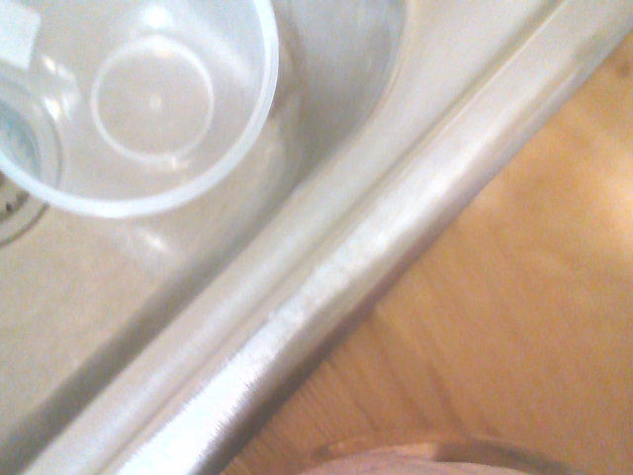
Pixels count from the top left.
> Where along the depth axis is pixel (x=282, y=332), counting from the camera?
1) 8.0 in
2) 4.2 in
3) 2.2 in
1
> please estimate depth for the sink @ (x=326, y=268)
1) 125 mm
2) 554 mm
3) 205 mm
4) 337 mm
3
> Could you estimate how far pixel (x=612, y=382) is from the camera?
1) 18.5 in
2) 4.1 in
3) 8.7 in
3
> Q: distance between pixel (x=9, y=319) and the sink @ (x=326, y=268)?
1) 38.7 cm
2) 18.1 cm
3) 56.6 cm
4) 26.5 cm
4
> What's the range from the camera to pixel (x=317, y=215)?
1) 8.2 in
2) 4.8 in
1
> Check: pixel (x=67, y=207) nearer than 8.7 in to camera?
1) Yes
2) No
2
